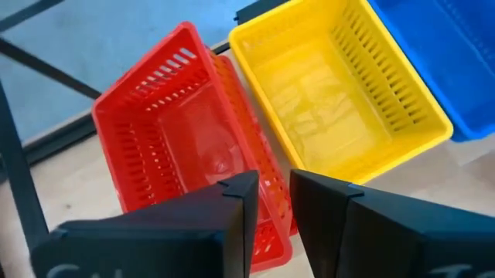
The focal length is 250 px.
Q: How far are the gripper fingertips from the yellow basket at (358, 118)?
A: 18.9 centimetres
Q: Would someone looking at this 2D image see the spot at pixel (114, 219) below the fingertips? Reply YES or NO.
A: YES
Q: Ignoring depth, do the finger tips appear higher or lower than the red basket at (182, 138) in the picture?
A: Lower
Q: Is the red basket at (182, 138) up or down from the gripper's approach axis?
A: Down
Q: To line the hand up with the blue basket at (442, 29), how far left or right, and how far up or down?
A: Right by 19.9 centimetres, up by 7.7 centimetres
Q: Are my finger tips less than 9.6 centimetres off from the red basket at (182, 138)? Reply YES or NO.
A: NO
